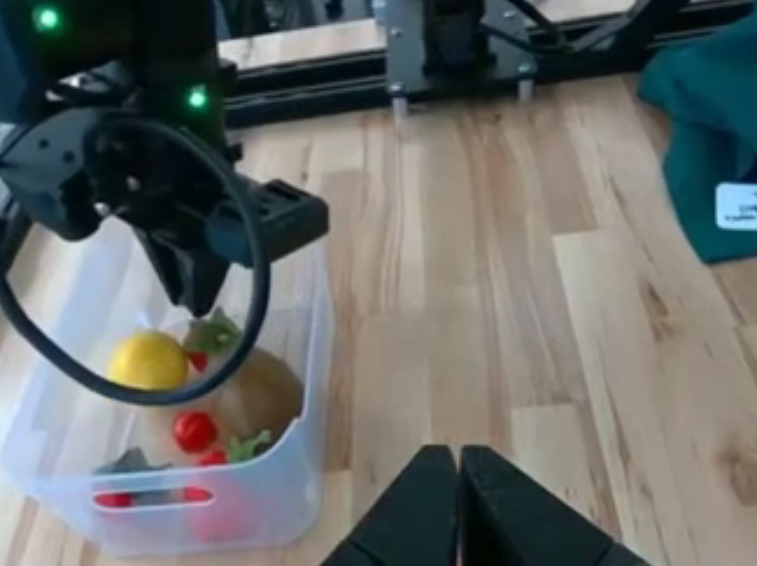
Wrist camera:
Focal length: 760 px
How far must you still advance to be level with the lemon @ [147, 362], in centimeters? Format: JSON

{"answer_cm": 26.6}

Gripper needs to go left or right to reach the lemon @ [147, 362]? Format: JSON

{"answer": "left"}

